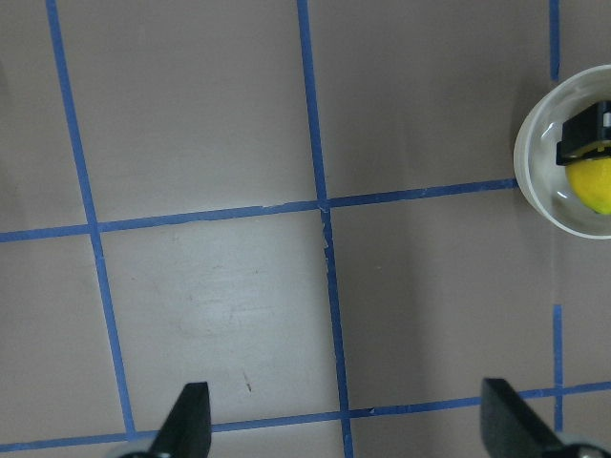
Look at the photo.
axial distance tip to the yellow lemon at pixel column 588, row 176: 24.3 centimetres
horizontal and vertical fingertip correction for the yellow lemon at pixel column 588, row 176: Right 23.4 centimetres and up 7.8 centimetres
